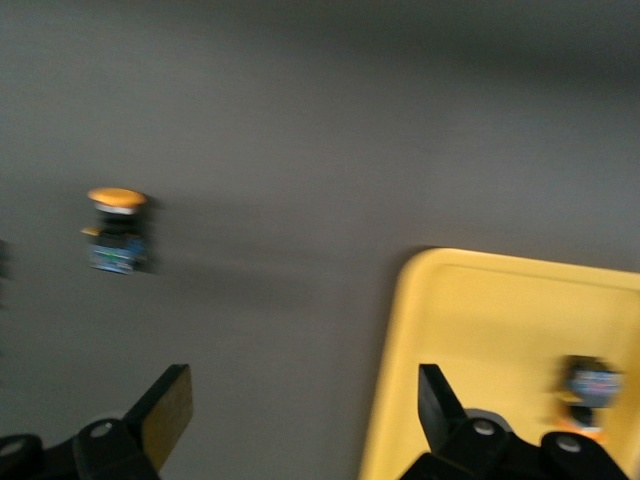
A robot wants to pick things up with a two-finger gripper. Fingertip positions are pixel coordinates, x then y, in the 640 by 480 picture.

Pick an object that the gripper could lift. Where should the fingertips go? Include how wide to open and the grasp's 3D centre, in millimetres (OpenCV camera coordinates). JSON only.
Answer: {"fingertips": [[91, 225], [147, 236]], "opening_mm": 58, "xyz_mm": [-200, -10, 379]}

